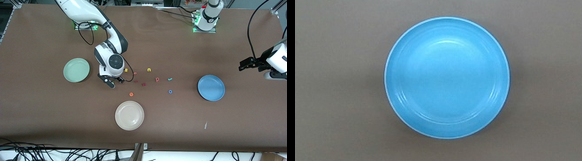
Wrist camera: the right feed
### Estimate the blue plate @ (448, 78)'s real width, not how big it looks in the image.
0.198 meters

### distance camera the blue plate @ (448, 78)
0.560 meters

